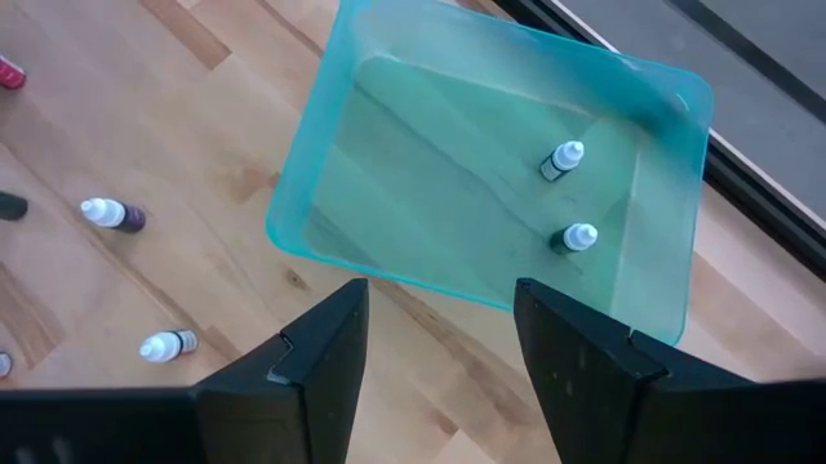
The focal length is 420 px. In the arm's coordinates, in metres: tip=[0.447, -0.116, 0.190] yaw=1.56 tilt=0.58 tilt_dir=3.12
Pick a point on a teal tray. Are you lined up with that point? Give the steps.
Teal tray: pixel (386, 263)
Spot straight below the gripper: (424, 314)
Offset right in the image ≈ -0.027 m
Offset up in the image ≈ 0.036 m
Image right, in the arm's axes = (cos(yaw), sin(yaw)) = (cos(1.56), sin(1.56)) = (0.011, 1.000)
Image up, in the arm's axes = (-sin(yaw), cos(yaw)) = (-1.000, 0.011)
Move = offset right × image right + offset up × image up = -0.027 × (0.011, 1.000) + 0.036 × (-1.000, 0.011) = (-0.036, -0.027) m
Target = tip + move = (0.447, -0.116) + (-0.036, -0.027) = (0.411, -0.143) m
Distance to move = √((-0.036)² + (-0.027)²) = 0.045 m
Lined up (within 0.02 m)? 0.045 ≥ 0.02, so no
